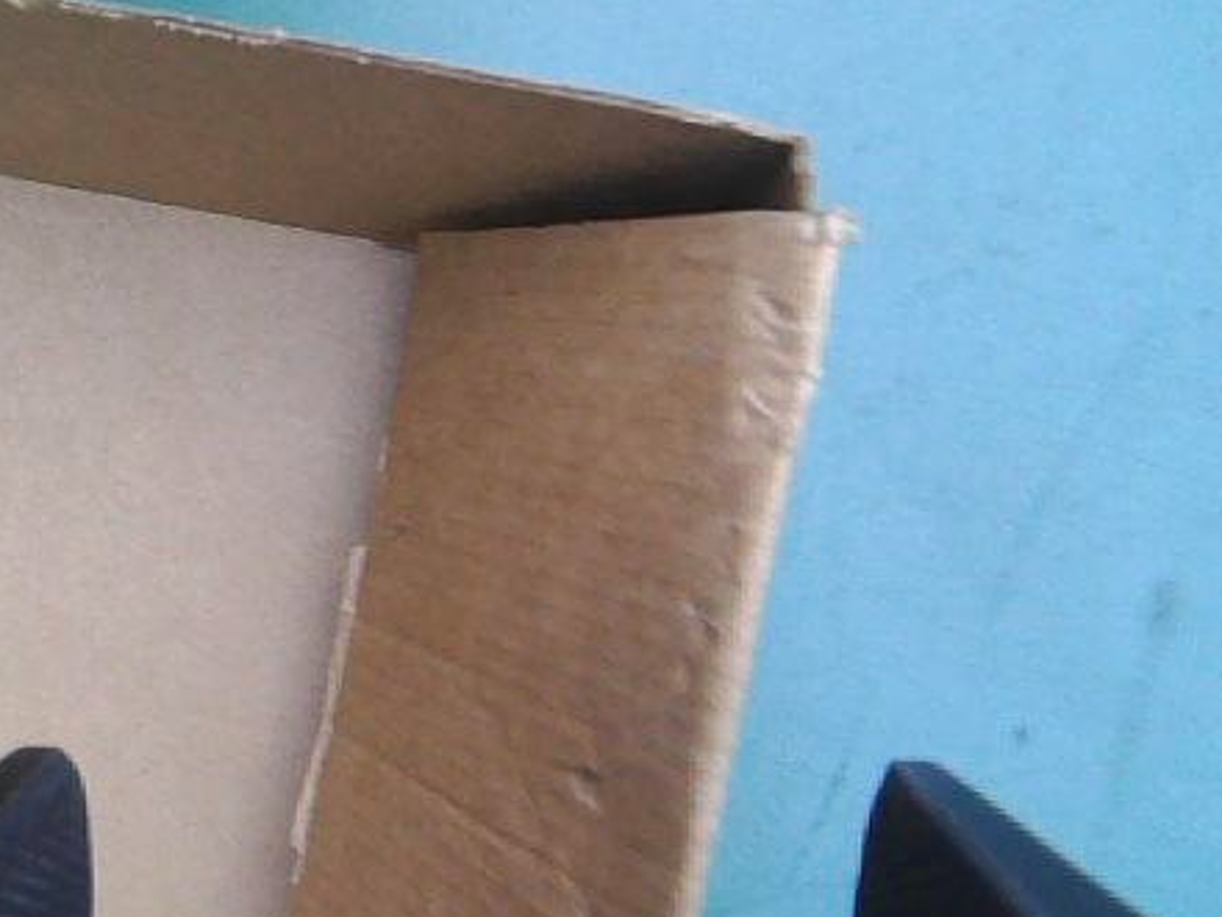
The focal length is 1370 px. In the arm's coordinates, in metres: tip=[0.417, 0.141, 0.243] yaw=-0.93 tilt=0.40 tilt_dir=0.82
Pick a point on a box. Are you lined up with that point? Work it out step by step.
Box: pixel (276, 423)
Going straight down, the gripper lands at: (522, 674)
Gap right in the image ≈ -0.051 m
Gap up in the image ≈ 0.049 m
Image right, in the arm's axes = (cos(yaw), sin(yaw)) = (cos(-0.93), sin(-0.93)) = (0.598, -0.802)
Image up, in the arm's axes = (-sin(yaw), cos(yaw)) = (0.802, 0.598)
Move = gap right · image right + gap up · image up = -0.051 · (0.598, -0.802) + 0.049 · (0.802, 0.598) = (0.009, 0.070) m
Target = tip + move = (0.417, 0.141) + (0.009, 0.070) = (0.426, 0.211) m
Distance to move = √(0.009² + 0.070²) = 0.071 m
Lined up (within 0.02 m)? 0.071 ≥ 0.02, so no
